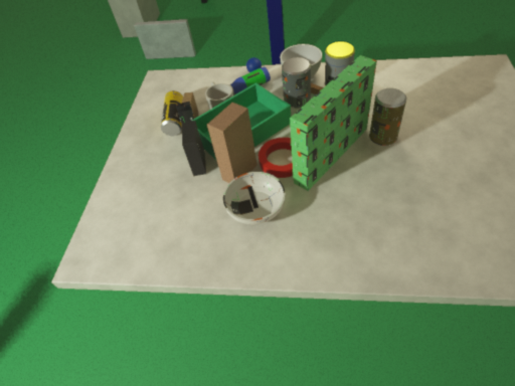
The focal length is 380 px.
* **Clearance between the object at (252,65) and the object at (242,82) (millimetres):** 13
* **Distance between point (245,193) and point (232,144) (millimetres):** 124
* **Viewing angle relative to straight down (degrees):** 39
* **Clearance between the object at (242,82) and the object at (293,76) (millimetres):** 73
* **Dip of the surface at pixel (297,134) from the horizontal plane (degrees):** 90
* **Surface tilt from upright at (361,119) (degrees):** 0
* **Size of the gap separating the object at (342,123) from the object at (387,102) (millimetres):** 13
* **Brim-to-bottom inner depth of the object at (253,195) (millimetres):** 36
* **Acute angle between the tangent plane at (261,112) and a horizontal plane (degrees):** 0
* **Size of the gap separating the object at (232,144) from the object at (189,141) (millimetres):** 46
